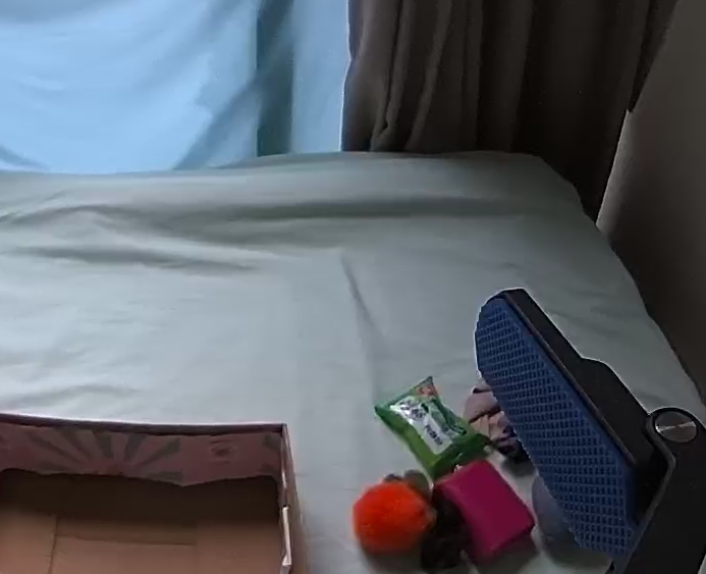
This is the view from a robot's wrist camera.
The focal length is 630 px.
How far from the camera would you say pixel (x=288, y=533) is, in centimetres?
48.5 cm
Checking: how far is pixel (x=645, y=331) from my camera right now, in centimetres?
77.2 cm
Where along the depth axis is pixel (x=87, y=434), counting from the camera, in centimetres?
52.2 cm
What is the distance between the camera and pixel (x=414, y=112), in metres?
0.953 m
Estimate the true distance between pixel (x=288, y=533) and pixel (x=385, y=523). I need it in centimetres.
9.6 cm
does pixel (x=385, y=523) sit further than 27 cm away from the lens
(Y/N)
Y
